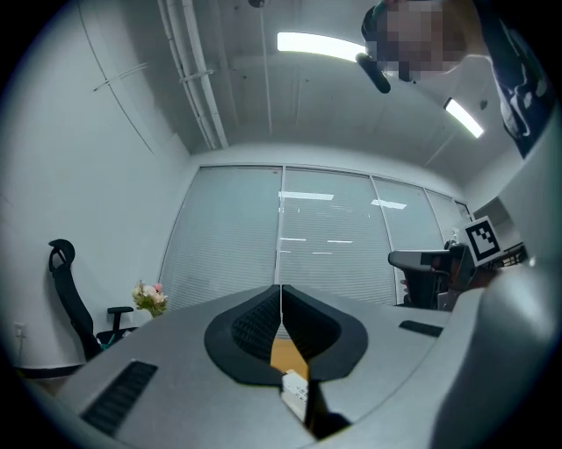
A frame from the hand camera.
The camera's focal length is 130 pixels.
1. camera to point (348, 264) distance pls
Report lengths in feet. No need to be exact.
3 feet
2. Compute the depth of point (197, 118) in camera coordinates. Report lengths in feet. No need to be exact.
4 feet
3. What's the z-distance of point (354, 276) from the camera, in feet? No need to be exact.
3 feet
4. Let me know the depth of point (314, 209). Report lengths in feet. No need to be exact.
4 feet
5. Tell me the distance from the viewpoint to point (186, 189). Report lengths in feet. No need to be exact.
4 feet
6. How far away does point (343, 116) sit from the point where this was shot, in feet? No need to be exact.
6 feet
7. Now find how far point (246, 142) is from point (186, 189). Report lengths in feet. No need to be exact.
4 feet
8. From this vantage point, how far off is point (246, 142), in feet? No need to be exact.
6 feet
